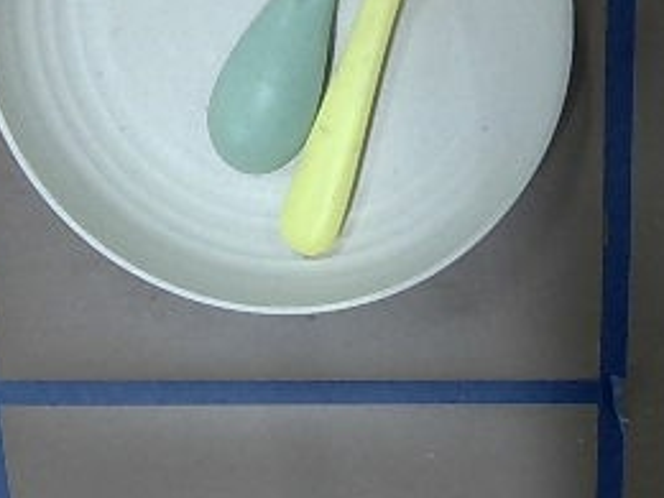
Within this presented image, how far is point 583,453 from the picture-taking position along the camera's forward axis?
0.459 m

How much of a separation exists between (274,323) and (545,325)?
0.103 meters

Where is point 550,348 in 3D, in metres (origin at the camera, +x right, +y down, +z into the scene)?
(0.083, 0.038, 0.449)

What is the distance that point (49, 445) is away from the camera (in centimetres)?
49.0

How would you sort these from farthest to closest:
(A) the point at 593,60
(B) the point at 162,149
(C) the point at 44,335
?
1. (C) the point at 44,335
2. (B) the point at 162,149
3. (A) the point at 593,60

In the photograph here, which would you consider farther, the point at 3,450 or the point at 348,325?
the point at 3,450

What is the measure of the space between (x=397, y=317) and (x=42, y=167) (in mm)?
139

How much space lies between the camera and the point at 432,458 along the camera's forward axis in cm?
46.9

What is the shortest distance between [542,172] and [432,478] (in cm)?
13.1

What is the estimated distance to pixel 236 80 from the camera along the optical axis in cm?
42.0

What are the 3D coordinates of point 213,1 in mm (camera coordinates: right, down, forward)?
(-42, -88, 426)

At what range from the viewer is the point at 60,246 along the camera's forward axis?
46.4 cm

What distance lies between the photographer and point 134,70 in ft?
1.434

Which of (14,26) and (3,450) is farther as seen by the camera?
(3,450)

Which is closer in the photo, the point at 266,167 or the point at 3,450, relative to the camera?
the point at 266,167

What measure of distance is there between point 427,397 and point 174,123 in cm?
14.0

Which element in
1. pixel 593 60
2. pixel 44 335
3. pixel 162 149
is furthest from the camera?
pixel 44 335

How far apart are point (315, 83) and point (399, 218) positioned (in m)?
0.060

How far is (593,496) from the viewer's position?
464 mm

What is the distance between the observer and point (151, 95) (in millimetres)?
439

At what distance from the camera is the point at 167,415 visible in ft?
1.571

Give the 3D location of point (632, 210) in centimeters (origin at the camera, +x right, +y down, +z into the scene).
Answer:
(10.9, -1.4, 42.8)

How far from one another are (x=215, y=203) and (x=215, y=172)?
1.1cm
